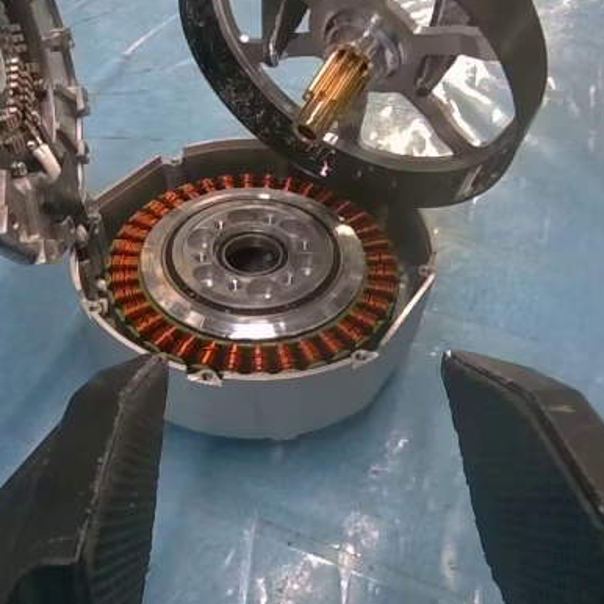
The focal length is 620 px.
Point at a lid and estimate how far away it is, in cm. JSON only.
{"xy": [374, 49], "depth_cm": 14.2}
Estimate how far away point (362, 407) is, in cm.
15.0
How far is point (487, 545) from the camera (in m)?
0.09
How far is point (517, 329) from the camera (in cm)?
17.7
